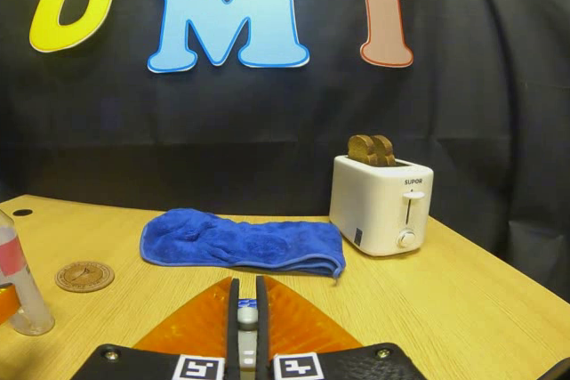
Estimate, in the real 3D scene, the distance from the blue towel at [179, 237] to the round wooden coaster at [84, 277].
approximately 186 mm
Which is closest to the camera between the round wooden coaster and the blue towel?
the round wooden coaster
